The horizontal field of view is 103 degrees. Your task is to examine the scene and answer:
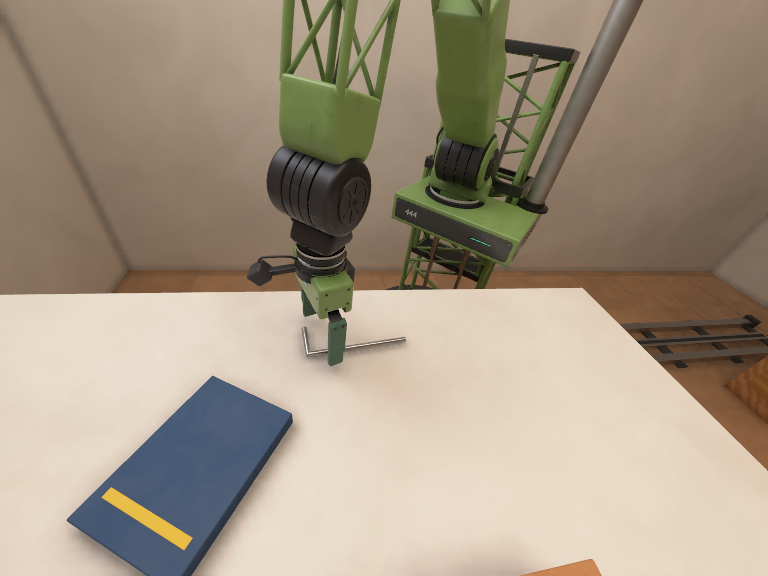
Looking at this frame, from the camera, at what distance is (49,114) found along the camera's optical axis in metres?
1.179

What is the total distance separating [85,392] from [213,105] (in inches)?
49.70

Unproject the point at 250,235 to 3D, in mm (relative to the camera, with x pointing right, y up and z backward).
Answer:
(-721, 284, -1651)

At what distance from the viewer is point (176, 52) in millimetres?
1131

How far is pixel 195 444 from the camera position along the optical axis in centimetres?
35.6

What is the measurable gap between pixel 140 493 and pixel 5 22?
1.640 m

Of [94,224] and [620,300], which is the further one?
[620,300]

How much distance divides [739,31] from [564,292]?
71.80 inches

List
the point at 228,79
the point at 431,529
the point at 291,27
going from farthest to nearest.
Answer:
the point at 228,79 > the point at 431,529 > the point at 291,27

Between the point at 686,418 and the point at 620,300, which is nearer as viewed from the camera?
the point at 686,418

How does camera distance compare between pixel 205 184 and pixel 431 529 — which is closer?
pixel 431 529

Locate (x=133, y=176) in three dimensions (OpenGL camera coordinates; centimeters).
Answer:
(-112.5, 50.1, -137.2)

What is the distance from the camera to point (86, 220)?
136.3 centimetres

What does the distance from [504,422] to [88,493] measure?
0.512 metres

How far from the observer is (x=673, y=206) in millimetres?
2028

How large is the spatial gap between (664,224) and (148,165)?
3.088 metres

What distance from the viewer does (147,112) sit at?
1232 millimetres

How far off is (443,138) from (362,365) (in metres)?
0.595

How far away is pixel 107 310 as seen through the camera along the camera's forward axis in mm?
517

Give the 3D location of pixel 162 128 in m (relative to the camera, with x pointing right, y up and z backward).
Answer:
(-0.924, 0.665, -1.275)

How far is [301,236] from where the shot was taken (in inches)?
14.62

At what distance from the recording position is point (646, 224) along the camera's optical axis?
2092 millimetres

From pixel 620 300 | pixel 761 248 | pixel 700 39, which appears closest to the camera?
pixel 700 39
